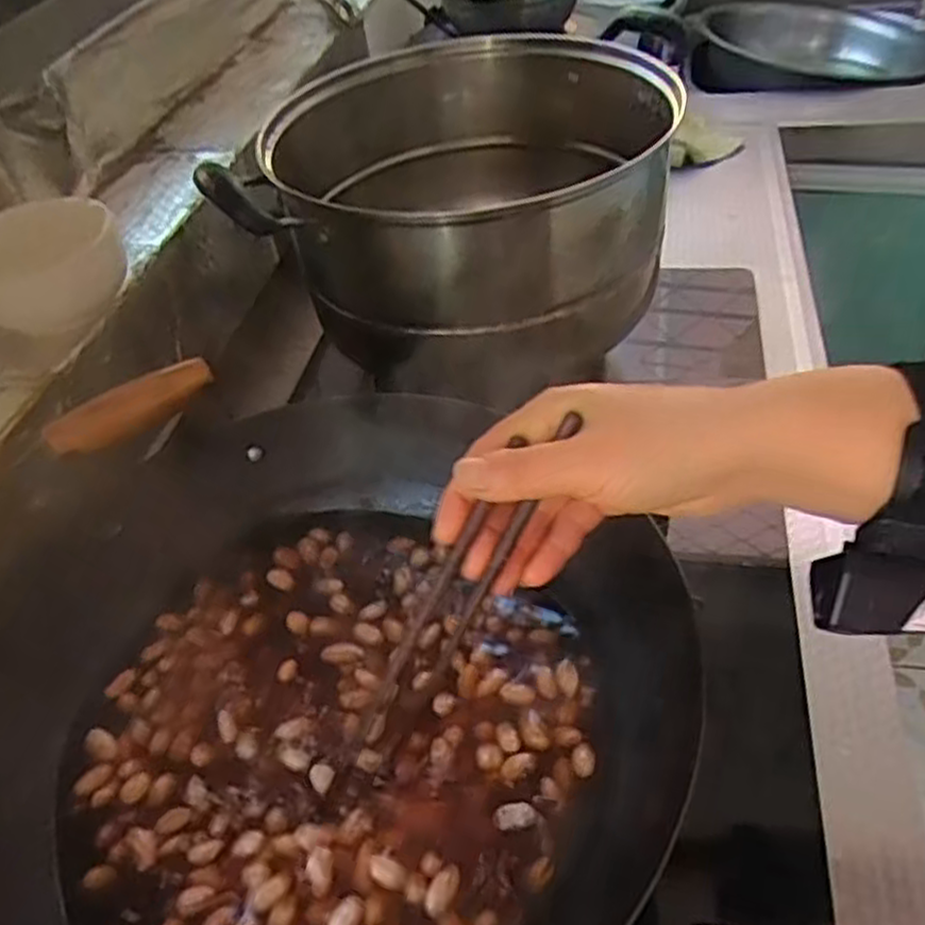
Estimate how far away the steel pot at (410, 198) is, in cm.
63.4
